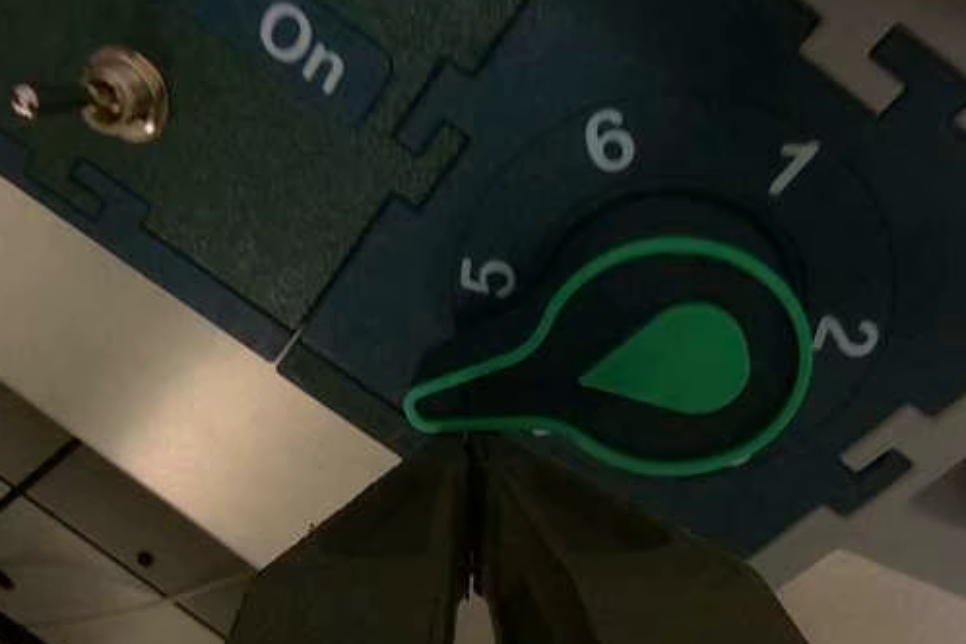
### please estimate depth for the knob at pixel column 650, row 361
Approximately 12.8 centimeters.

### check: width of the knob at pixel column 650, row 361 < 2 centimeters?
No.

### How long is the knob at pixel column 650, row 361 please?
Approximately 5.8 centimeters.

